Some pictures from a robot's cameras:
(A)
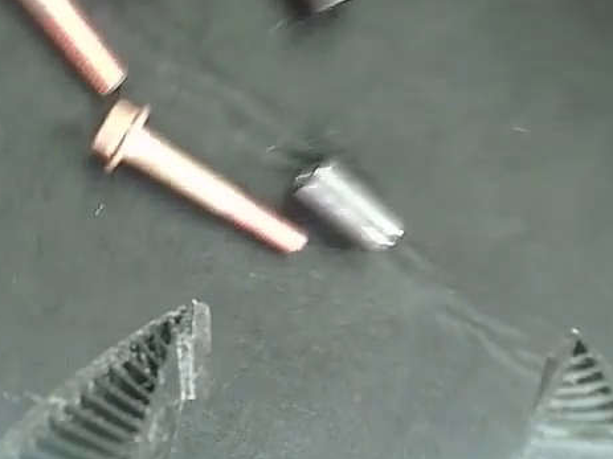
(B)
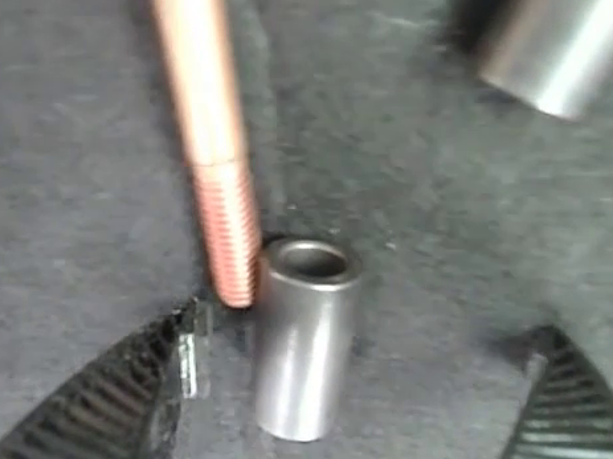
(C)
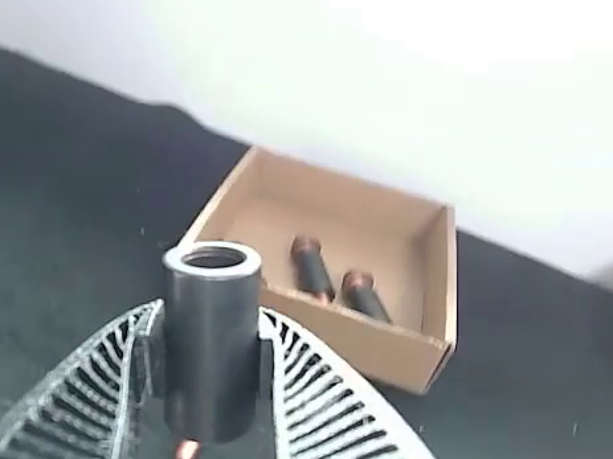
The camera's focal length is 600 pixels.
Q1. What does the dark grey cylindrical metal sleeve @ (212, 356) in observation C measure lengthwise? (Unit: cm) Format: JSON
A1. {"result_cm": 4.3}

